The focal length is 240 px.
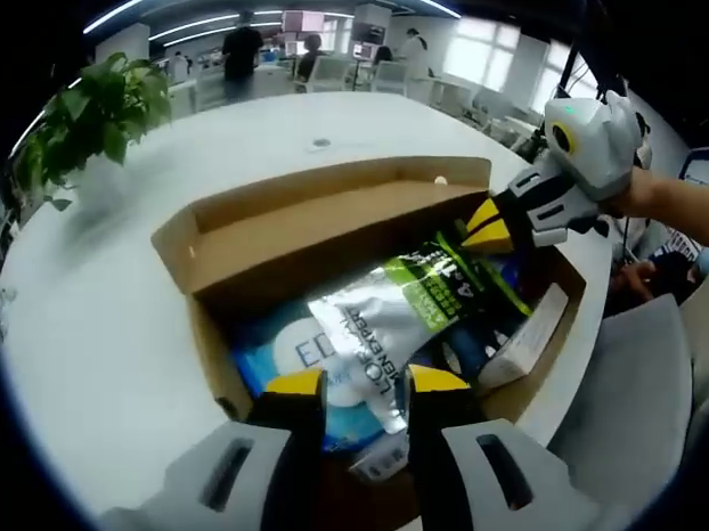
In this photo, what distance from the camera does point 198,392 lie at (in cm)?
15.0

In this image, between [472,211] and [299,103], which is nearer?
[472,211]

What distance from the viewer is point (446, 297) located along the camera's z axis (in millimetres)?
175

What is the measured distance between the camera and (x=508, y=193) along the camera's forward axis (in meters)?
0.18

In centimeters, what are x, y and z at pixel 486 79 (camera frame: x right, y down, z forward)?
(253.2, -367.6, 312.9)

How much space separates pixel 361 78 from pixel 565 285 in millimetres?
4012

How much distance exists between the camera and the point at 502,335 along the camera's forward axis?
16.0cm

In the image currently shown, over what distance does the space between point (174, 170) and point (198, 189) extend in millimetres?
137

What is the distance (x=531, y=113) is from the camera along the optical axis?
2805 mm

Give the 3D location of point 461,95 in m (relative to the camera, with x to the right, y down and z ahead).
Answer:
(2.027, -3.321, 3.480)

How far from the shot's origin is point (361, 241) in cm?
17.0

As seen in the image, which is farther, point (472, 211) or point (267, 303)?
point (472, 211)

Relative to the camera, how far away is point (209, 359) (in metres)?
0.09

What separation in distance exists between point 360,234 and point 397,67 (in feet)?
10.93

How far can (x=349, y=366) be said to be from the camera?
147 mm

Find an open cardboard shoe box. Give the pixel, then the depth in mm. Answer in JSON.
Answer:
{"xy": [267, 236], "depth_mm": 182}

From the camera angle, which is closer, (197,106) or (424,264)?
(424,264)

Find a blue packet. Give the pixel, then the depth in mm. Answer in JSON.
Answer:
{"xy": [284, 354], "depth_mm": 152}

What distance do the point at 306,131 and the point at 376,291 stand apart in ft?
1.55

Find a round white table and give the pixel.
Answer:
(96,310)
